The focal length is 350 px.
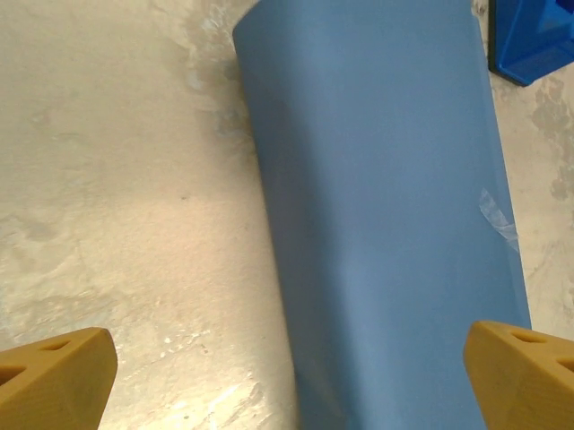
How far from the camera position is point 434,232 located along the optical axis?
192 mm

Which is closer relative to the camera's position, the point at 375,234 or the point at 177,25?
the point at 375,234

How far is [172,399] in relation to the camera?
194 mm

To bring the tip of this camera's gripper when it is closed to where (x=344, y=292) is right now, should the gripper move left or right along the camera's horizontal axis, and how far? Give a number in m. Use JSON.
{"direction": "right", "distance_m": 0.029}

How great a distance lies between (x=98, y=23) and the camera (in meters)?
0.19

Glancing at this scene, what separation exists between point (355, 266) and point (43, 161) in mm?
164

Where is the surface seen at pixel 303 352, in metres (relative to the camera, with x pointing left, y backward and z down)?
(-0.012, -0.209, 0.084)

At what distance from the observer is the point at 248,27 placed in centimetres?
18.5

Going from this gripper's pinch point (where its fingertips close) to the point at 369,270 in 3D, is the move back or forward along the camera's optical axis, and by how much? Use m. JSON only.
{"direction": "forward", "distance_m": 0.076}

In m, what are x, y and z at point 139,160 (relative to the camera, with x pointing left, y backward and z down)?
(0.080, -0.195, -0.029)

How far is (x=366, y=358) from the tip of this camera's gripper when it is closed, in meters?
0.09

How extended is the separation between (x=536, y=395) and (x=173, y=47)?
0.23 meters

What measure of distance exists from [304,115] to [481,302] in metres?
0.15

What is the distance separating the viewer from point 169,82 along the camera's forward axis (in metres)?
0.20

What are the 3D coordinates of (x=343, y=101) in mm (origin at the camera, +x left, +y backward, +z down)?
(-30, -170, -54)

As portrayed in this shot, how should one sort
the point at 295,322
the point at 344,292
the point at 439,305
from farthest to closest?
1. the point at 295,322
2. the point at 439,305
3. the point at 344,292

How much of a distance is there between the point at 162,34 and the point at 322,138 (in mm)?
120

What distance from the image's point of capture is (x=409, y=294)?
181 millimetres

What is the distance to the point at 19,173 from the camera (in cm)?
16.9

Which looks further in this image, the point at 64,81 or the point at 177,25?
the point at 177,25

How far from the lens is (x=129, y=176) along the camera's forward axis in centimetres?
19.2

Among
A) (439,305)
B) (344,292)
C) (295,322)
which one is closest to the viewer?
(344,292)

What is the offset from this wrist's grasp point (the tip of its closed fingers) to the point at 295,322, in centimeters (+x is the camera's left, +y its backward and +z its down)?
(-0.7, -12.0, 3.3)

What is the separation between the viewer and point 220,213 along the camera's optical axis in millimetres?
214

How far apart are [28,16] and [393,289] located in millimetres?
230

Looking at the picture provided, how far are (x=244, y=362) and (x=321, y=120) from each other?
0.492 ft
